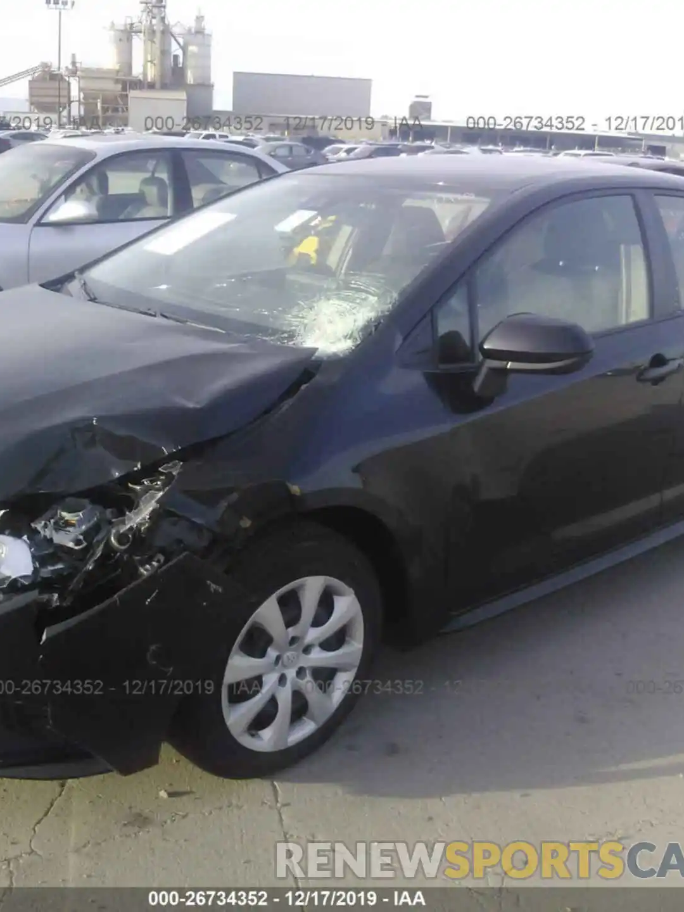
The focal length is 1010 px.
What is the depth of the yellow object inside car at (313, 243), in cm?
365.2
